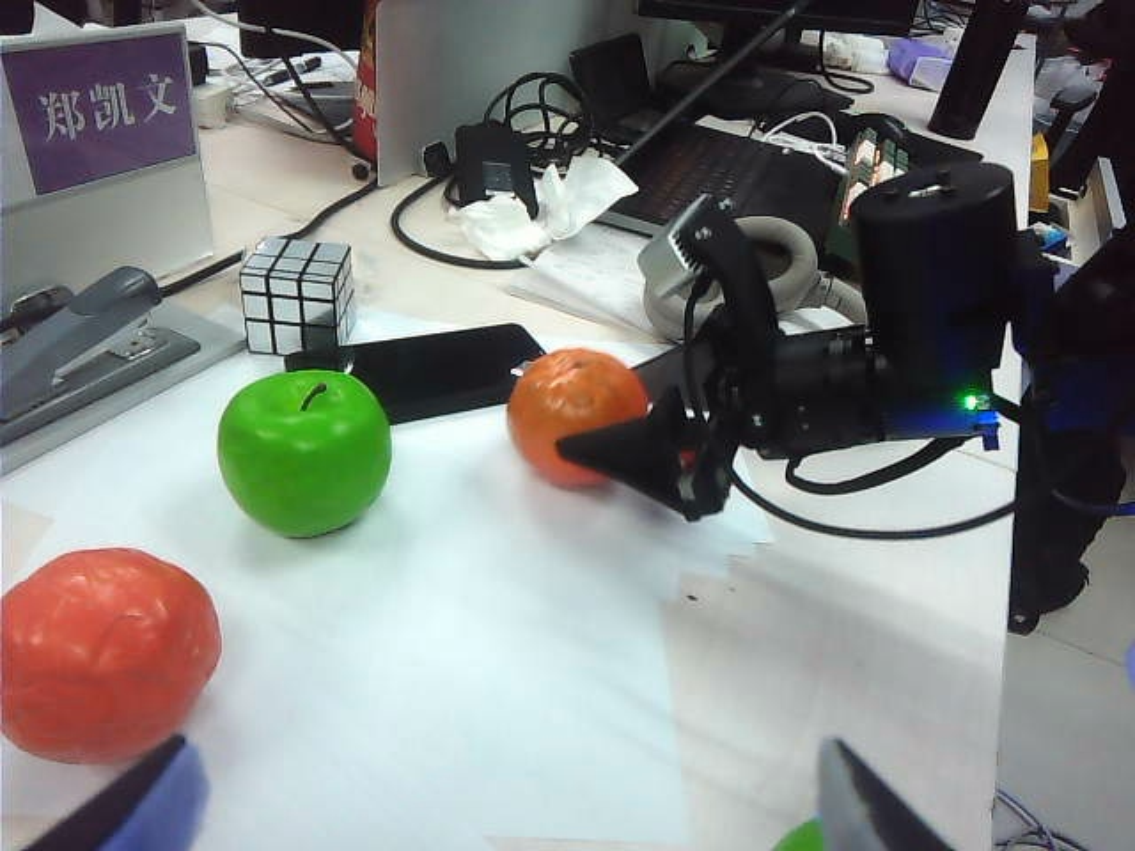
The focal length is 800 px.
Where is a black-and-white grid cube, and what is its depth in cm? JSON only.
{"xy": [297, 295], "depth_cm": 50.8}
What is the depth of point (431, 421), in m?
0.50
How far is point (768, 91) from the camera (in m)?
1.16
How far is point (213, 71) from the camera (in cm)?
89.8
